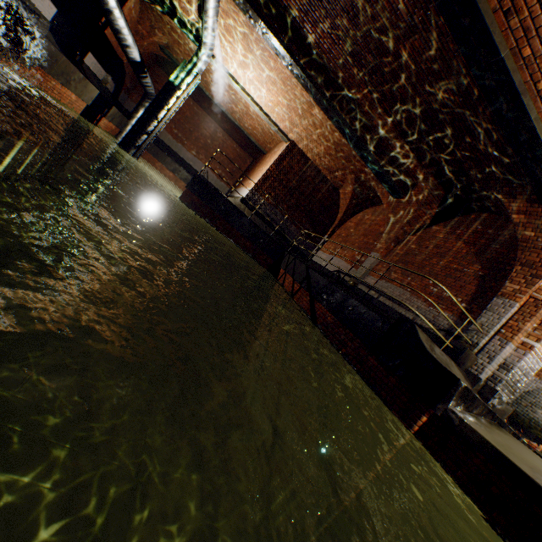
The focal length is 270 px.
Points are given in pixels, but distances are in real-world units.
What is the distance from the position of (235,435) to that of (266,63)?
1230 cm

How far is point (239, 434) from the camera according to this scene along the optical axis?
6.82 meters

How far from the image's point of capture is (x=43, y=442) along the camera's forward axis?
14.4 ft

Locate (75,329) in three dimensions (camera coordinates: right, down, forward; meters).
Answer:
(-5.20, 1.54, 7.21)

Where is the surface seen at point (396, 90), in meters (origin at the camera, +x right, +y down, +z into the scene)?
(3.22, -4.63, 6.93)

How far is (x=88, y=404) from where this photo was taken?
567 centimetres

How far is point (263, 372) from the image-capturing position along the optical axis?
8.16m

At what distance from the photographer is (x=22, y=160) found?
966cm

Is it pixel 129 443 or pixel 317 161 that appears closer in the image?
pixel 129 443

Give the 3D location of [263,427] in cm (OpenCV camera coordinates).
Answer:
(-18, 390, 676)

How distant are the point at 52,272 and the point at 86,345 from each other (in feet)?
9.46

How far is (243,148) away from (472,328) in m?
20.4

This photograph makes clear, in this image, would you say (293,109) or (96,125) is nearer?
(293,109)

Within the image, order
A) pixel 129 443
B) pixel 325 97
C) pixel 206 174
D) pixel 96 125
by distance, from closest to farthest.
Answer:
pixel 129 443 → pixel 325 97 → pixel 96 125 → pixel 206 174

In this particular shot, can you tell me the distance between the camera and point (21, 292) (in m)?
6.90

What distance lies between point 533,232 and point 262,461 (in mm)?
8205

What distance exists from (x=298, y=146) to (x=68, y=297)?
1156cm

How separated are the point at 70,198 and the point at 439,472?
54.6ft

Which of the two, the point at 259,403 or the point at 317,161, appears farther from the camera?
the point at 317,161

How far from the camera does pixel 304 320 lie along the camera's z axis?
8211 millimetres

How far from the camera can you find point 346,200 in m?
14.2

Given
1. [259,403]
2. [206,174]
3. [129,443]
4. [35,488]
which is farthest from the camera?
[206,174]

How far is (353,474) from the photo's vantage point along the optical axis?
14.8ft
